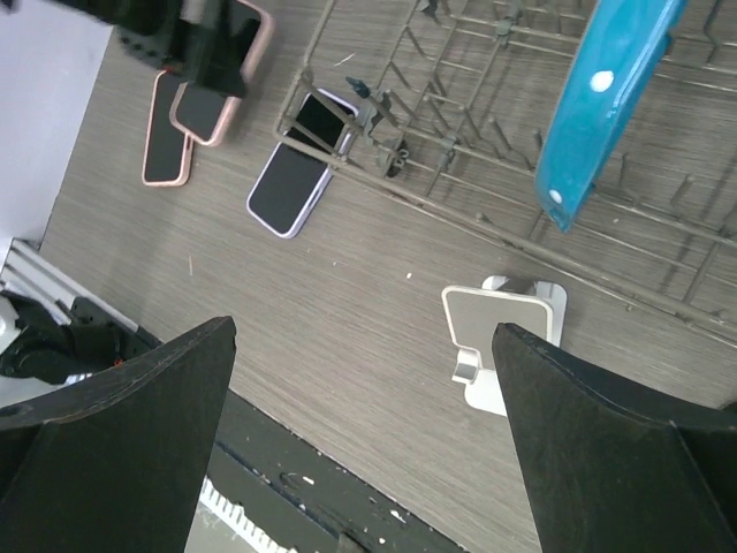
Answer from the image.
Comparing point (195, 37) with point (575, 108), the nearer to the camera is point (575, 108).
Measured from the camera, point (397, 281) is 0.416 m away.
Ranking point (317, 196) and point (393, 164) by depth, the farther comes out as point (317, 196).
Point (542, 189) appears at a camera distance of 0.217 m.
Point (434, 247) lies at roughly 0.403 m from the camera.
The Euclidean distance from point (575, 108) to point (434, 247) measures 0.234 m.
